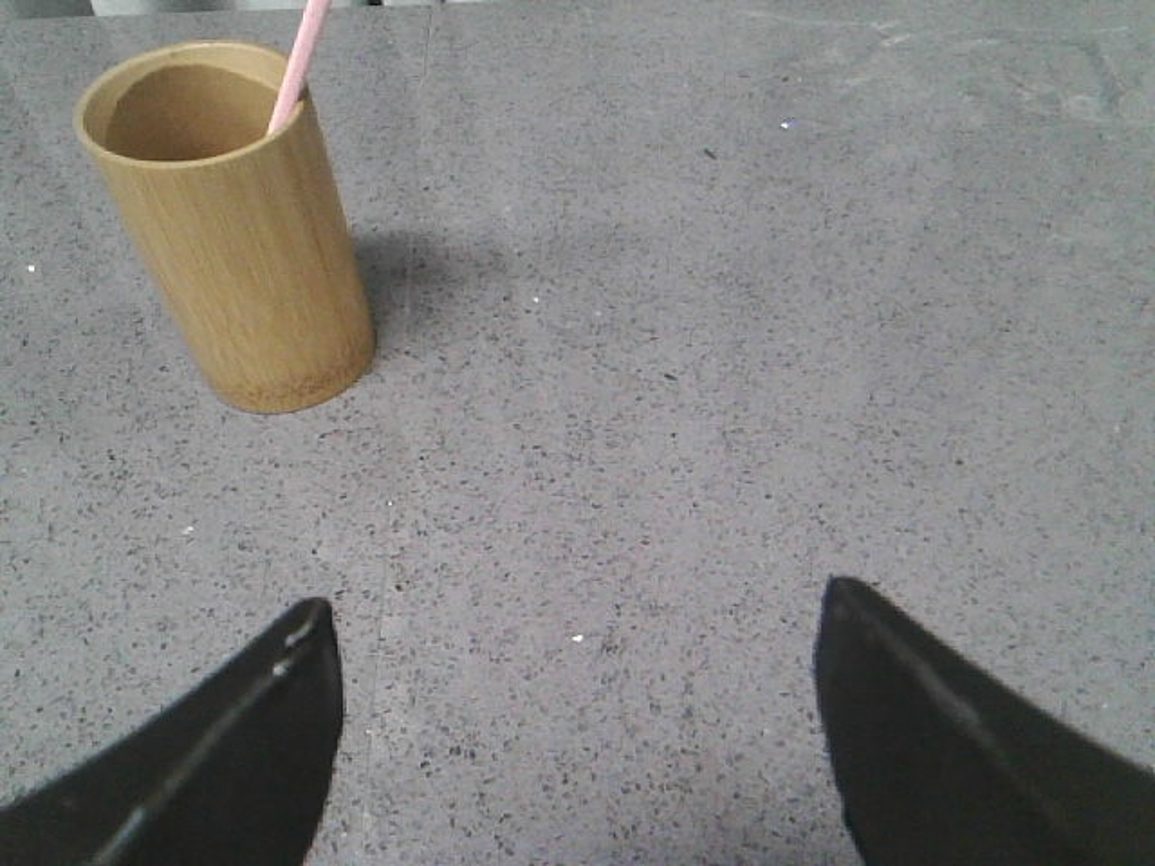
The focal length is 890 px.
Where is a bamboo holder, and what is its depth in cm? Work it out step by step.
Position in the image: (235, 235)
Edges: (149, 269), (332, 176)
Span in the image = √((332 - 149)² + (269 - 176)²) = 205 px
Actual span ≈ 7.5 cm
Distance = focal length × actual span / span in the image = 890 × 7.5 / 205 = 32.6 cm
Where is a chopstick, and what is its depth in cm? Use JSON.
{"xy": [300, 64], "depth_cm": 30.2}
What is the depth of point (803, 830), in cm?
28.3
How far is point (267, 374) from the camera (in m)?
0.37
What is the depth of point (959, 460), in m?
0.37
